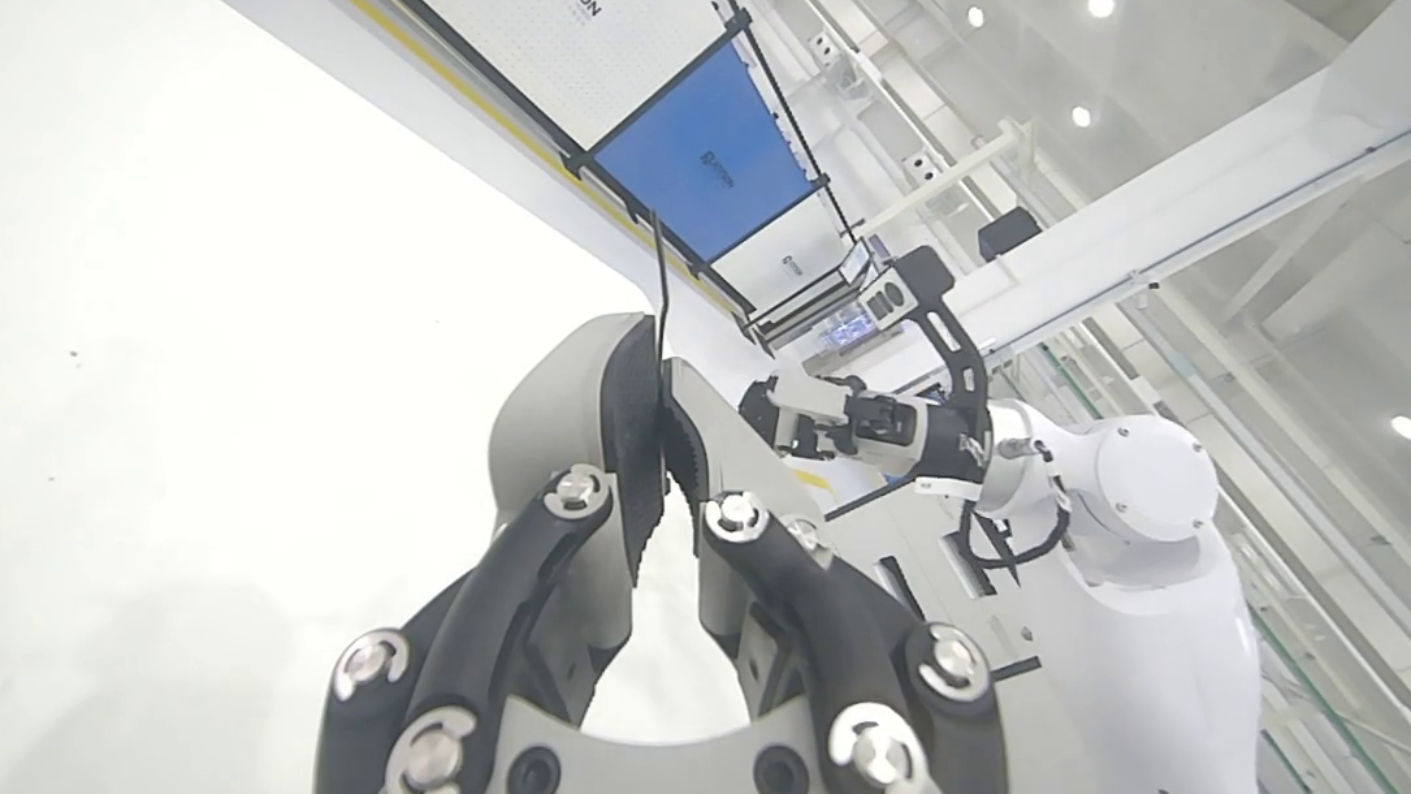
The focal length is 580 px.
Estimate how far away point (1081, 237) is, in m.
3.43
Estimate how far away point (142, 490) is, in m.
0.21
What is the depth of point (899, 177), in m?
5.14
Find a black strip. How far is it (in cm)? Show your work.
Pixel: (739, 22)
Opposite edges: (593, 156), (748, 14)
Size in the image = sqrt((748 - 593)^2 + (156 - 14)^2) = 210 px
True size: about 84.1 cm
Depth = focal length * true size / size in the image = 580 * 84.1 / 210 = 232.3 cm
